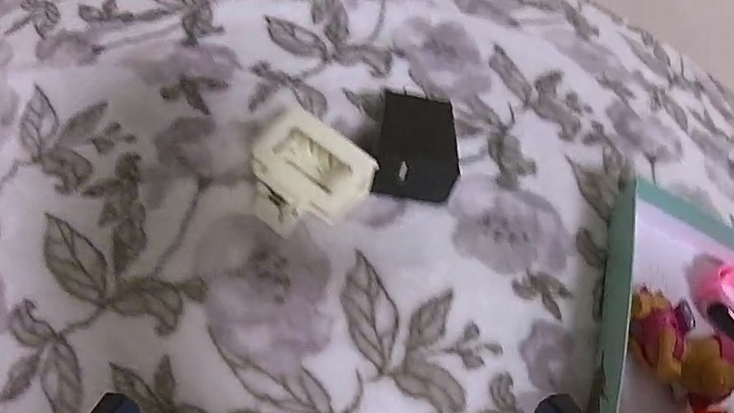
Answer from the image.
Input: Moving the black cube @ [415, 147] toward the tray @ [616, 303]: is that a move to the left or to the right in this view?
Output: Right
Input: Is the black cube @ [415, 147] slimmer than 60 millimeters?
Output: Yes
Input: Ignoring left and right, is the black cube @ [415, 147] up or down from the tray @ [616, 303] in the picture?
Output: Up
